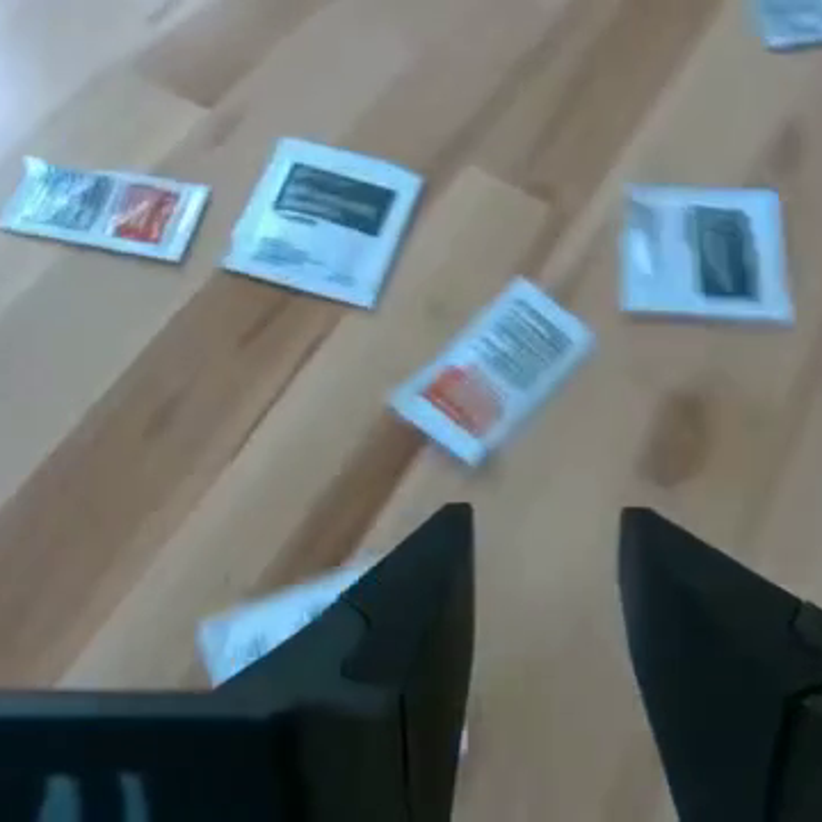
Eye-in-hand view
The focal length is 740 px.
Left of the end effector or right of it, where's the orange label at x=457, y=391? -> Left!
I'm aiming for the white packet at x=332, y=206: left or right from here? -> My answer: left.
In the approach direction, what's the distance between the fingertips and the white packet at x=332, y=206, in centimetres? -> It's 16.7 centimetres.
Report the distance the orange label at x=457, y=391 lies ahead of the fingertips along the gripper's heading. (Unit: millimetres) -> Around 123 millimetres to go.
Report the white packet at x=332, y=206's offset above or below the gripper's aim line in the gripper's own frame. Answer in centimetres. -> It's 3.6 centimetres up.
